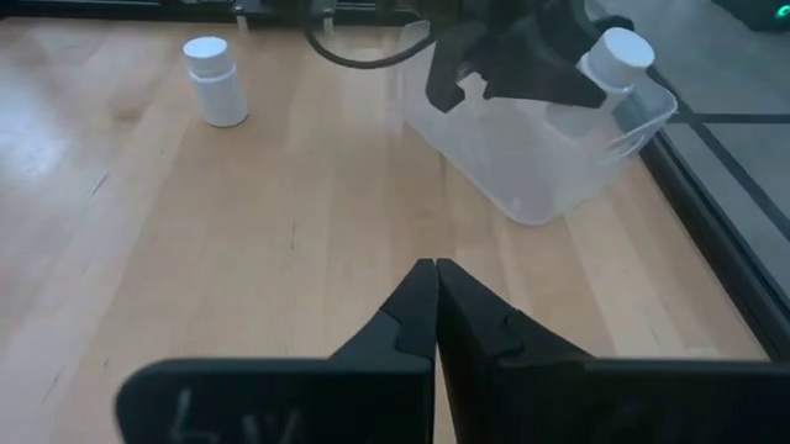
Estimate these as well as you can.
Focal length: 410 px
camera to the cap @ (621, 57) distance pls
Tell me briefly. 25.4 cm or so.
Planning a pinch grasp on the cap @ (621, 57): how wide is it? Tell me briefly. Something like 3.9 cm.
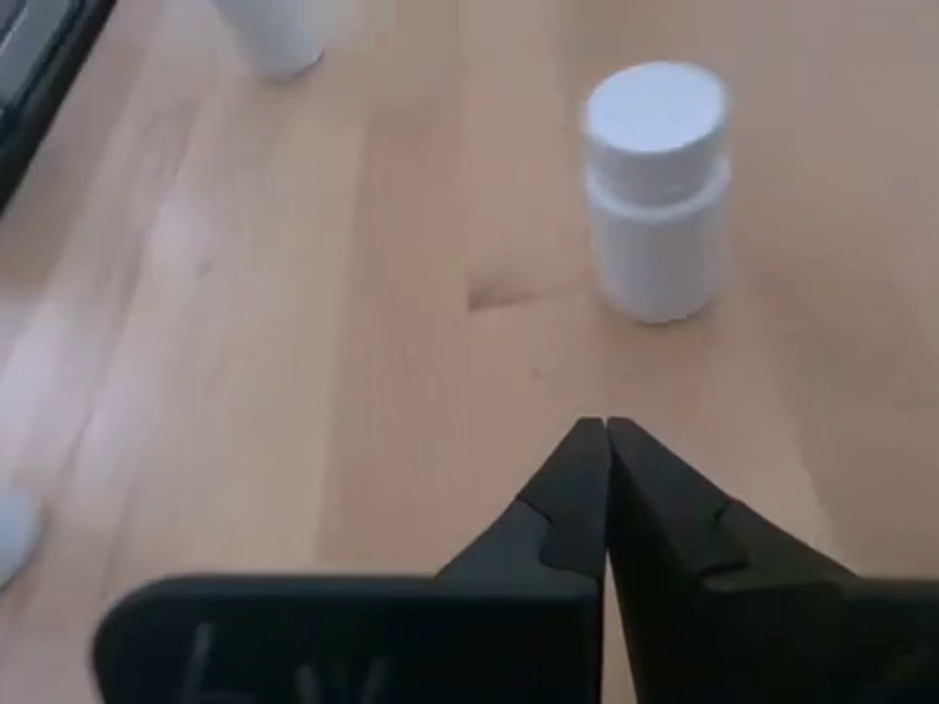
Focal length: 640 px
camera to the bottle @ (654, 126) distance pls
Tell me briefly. 16.0 cm or so.
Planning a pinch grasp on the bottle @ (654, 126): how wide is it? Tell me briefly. Something like 3.8 cm.
